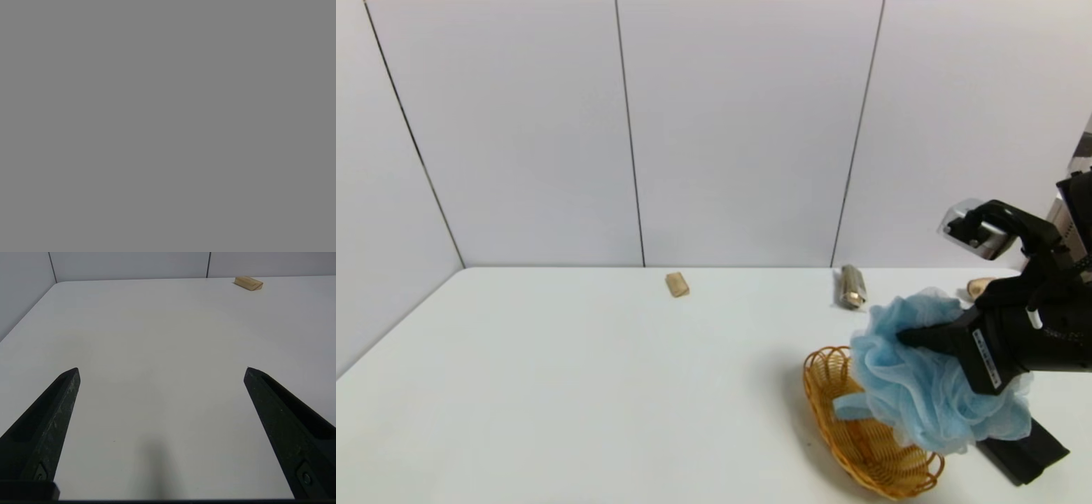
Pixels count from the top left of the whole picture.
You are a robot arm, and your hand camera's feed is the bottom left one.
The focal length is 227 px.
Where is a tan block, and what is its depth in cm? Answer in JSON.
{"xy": [249, 283], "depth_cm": 52.1}
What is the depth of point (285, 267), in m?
0.57
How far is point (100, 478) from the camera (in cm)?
21.6
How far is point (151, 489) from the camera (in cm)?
20.7
